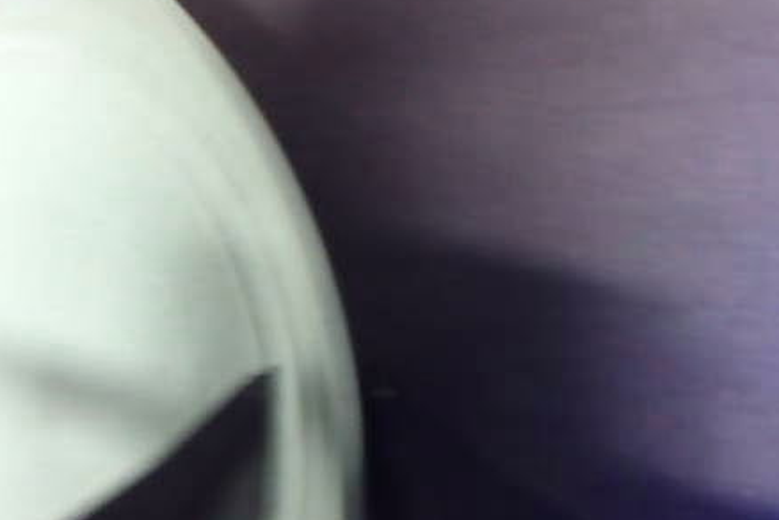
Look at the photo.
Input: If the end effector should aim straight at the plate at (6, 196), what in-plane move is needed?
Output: Translate 6.6 cm left and 1.8 cm up.
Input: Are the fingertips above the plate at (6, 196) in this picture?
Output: No.
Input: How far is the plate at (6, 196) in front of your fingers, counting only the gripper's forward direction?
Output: Estimated 4.8 cm.
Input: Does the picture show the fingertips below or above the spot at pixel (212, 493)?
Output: In the picture, the fingertips are above the spot at pixel (212, 493).
